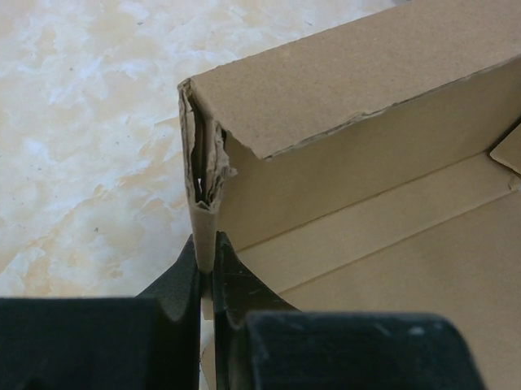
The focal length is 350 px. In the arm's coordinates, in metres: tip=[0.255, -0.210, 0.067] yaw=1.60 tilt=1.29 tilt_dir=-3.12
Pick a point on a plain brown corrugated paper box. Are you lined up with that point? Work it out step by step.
Plain brown corrugated paper box: pixel (440, 133)
Going straight down, the gripper lands at: (210, 240)
Offset right in the picture ≈ 0.118 m
Offset up in the picture ≈ 0.059 m
Picture right, in the arm's axes = (cos(yaw), sin(yaw)) = (cos(1.60), sin(1.60)) = (-0.029, 1.000)
Picture up, in the arm's axes = (-sin(yaw), cos(yaw)) = (-1.000, -0.029)
Move = offset right × picture right + offset up × picture up = 0.118 × (-0.029, 1.000) + 0.059 × (-1.000, -0.029) = (-0.062, 0.116) m
Target = tip + move = (0.255, -0.210) + (-0.062, 0.116) = (0.193, -0.094) m
Distance to move = √((-0.062)² + 0.116²) = 0.132 m
Lined up (within 0.02 m)? 0.132 ≥ 0.02, so no
